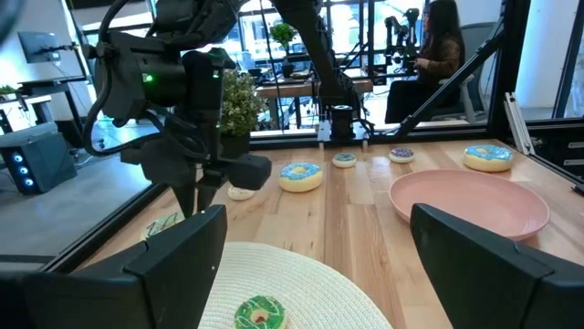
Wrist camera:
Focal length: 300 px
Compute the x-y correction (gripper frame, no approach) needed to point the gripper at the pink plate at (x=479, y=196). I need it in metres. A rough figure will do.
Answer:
right: 0.27 m and down: 0.14 m
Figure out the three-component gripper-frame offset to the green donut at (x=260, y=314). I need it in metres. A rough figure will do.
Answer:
left: 0.04 m, down: 0.17 m and forward: 0.11 m
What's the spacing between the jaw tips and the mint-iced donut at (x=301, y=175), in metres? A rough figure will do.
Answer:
~0.42 m
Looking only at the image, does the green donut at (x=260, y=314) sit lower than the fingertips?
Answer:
yes
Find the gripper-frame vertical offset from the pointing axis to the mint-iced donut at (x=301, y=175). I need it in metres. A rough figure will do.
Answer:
down: 0.14 m
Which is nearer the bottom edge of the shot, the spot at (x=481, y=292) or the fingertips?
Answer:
the spot at (x=481, y=292)
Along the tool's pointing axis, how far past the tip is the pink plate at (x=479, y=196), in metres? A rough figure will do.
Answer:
~0.30 m
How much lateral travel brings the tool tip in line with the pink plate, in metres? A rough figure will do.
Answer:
right: 0.27 m
